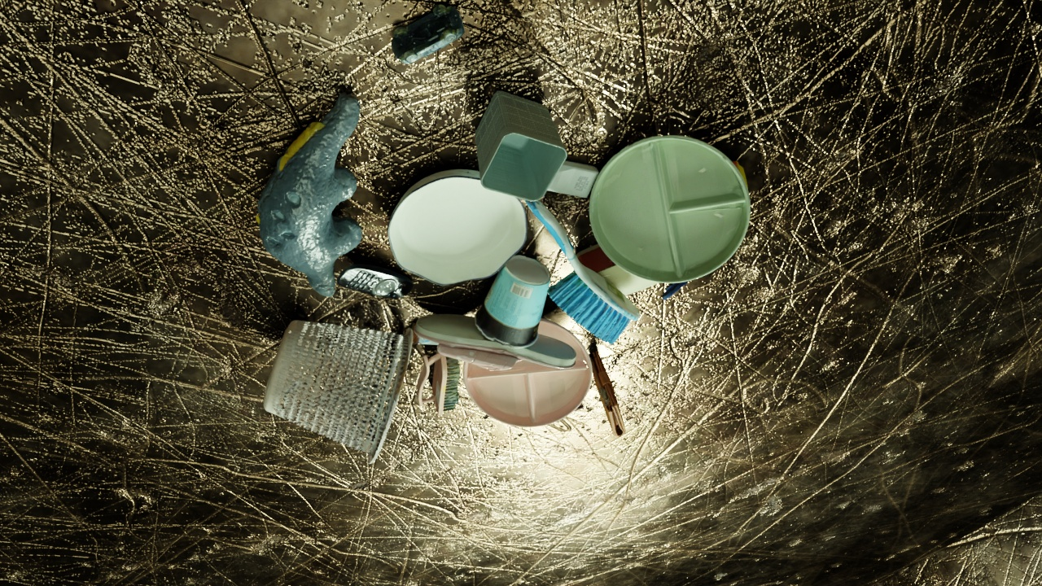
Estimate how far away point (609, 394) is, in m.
1.380
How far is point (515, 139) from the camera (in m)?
0.924
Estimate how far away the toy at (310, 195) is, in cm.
102.2
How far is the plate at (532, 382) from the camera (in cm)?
133.3
